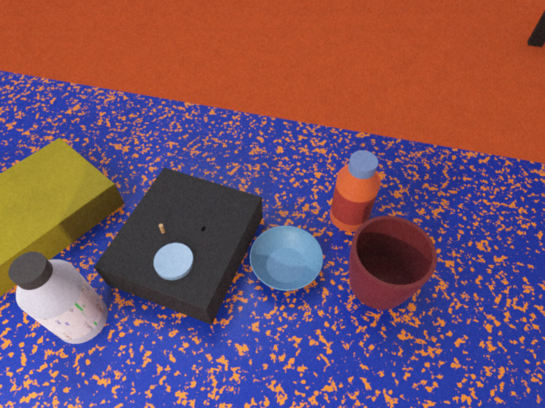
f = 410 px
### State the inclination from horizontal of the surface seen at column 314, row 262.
46°

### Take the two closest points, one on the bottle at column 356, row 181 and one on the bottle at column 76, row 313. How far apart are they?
280 millimetres

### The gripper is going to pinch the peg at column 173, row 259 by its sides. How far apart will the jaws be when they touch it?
41 millimetres

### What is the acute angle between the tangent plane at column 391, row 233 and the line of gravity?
5°

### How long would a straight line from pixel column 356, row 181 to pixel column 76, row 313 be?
308 millimetres

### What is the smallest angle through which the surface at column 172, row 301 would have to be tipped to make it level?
90°

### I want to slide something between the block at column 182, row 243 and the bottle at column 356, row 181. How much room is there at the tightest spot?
86 millimetres

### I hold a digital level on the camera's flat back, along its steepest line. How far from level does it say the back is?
36°

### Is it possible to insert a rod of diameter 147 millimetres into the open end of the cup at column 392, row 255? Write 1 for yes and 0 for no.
0

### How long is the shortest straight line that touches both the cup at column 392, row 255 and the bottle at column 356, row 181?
28 millimetres

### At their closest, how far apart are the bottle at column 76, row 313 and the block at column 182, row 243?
16 millimetres

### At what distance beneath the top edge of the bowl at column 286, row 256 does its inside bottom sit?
20 millimetres

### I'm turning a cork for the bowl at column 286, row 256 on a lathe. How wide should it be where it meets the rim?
80 millimetres

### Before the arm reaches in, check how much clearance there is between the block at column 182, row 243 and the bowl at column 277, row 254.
9 millimetres

